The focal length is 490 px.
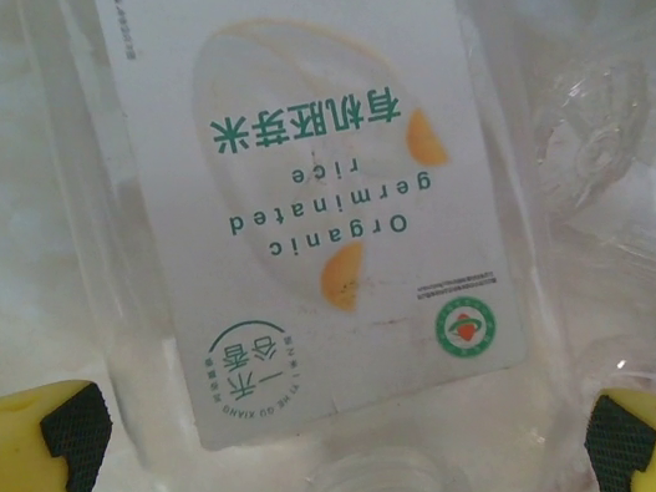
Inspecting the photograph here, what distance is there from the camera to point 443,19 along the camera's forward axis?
83 mm

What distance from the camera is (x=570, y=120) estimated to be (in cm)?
14.5

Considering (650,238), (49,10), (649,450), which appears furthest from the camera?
(650,238)

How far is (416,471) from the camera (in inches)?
5.64

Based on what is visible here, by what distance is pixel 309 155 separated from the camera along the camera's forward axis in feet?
0.275

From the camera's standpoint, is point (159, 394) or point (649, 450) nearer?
point (649, 450)

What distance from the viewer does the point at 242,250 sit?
0.275ft

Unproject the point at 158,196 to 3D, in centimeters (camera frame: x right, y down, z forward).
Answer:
(-2.8, -0.8, 8.2)

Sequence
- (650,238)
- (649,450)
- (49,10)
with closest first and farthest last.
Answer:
(649,450) < (49,10) < (650,238)

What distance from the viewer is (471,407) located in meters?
0.145

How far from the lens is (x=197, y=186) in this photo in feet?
0.270

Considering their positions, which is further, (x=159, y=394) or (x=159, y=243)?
(x=159, y=394)

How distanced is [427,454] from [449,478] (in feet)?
0.035

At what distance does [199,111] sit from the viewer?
82 millimetres

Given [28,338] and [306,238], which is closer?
[306,238]

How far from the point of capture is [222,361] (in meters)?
0.084

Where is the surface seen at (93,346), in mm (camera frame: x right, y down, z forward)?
(-61, 26, 130)

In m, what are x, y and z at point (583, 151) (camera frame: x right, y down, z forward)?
(0.078, -0.029, 0.146)

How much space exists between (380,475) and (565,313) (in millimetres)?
73

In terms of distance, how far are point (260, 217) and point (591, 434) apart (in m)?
0.076

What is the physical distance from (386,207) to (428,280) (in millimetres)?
15

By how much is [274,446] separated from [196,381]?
64mm

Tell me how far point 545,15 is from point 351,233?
107 millimetres
